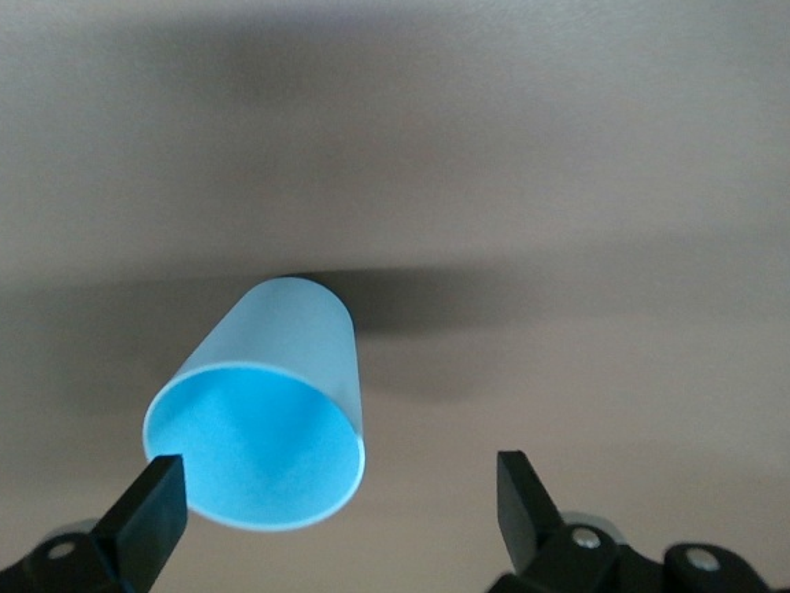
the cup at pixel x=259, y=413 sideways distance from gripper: Left: 1.7 in
